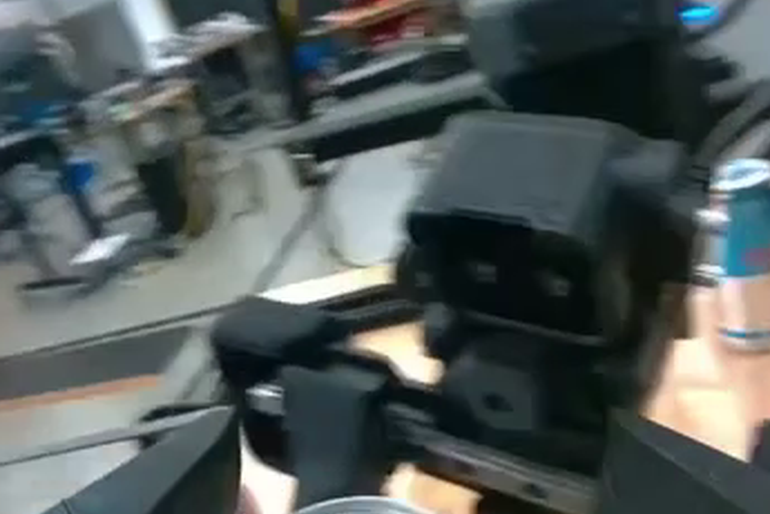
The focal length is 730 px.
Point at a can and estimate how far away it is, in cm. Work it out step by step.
Position in the image: (751, 289)
Edges: (742, 159), (757, 348)
Size in the image = sqrt((757 - 742)^2 + (348 - 159)^2) = 190 px
Real size ≈ 13.9 cm
Depth = focal length * real size / size in the image = 730 * 13.9 / 190 = 53.4 cm
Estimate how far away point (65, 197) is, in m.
4.734
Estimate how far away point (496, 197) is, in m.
0.159
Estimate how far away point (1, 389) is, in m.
3.365
